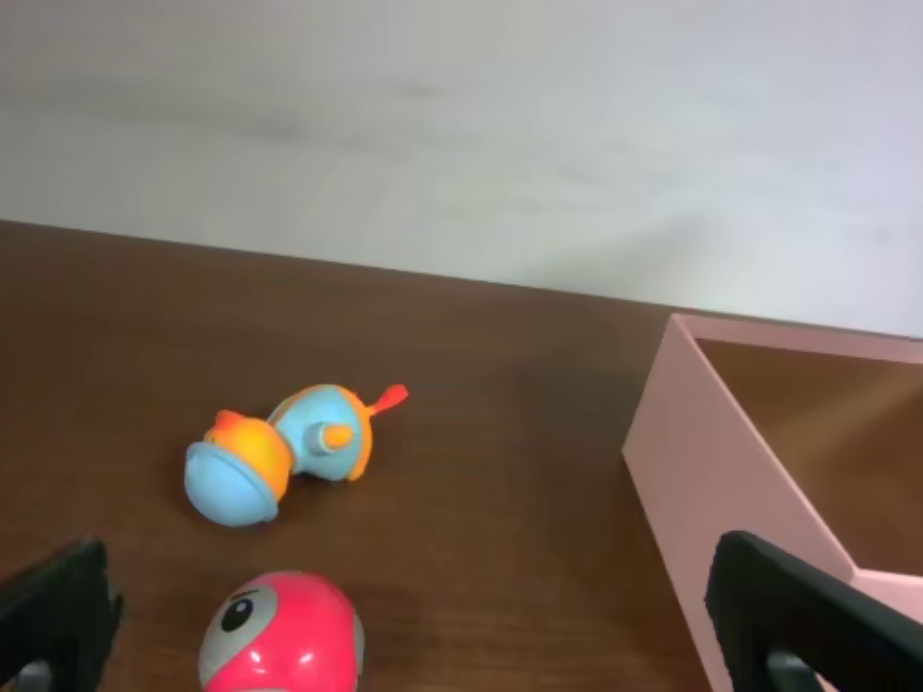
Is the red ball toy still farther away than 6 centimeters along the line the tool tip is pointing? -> Yes.
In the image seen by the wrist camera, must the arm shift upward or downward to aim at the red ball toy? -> Down.
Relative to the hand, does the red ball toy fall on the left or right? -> Left.
